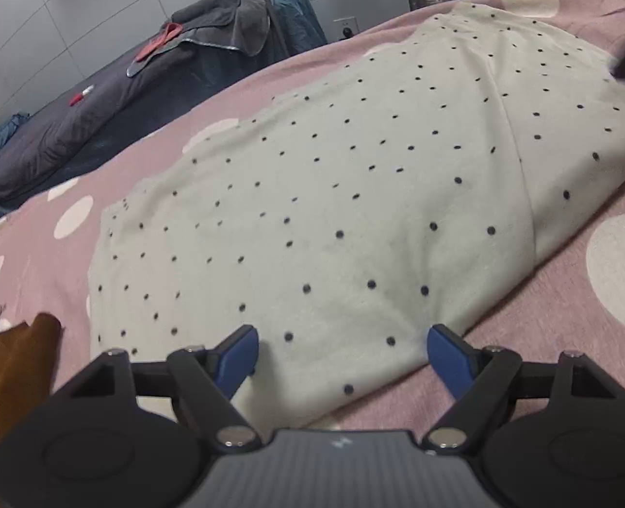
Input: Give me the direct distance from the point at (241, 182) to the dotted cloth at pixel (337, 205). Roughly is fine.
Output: 4 in
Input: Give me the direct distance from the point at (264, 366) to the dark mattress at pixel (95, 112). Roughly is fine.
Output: 38 in
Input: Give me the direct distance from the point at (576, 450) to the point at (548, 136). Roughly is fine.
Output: 7 in
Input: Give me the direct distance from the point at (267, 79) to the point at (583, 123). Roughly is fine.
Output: 14 in
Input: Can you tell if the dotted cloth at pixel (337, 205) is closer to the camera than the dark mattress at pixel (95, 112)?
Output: Yes
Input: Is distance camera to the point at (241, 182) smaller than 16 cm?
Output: No
